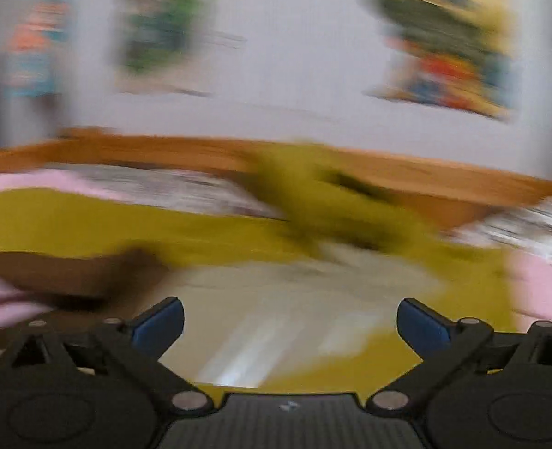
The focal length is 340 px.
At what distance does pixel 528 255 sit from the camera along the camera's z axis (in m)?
0.34

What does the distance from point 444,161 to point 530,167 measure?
7.67 inches

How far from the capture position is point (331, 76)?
1.889ft

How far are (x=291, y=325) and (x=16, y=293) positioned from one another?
1.139 feet

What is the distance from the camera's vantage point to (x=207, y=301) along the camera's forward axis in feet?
1.34

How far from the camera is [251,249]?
0.50m

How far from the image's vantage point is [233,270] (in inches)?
18.08

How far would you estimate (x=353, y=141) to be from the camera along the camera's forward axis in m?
0.60

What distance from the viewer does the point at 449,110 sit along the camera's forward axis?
0.52 metres

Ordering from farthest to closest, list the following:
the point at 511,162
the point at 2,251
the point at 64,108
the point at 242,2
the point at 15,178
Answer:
1. the point at 64,108
2. the point at 242,2
3. the point at 511,162
4. the point at 15,178
5. the point at 2,251

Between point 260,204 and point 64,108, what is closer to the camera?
point 260,204

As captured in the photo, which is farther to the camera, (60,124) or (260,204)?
(60,124)

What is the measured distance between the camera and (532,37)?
0.42 m

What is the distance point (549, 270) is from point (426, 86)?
0.38 m

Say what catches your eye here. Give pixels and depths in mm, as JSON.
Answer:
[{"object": "jacket", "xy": [287, 305], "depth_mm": 394}]

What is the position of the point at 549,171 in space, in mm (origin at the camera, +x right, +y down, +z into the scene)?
(510, -98, 483)

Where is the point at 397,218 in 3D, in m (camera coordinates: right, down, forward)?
(0.159, -0.007, 0.431)

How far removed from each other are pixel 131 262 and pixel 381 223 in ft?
1.07
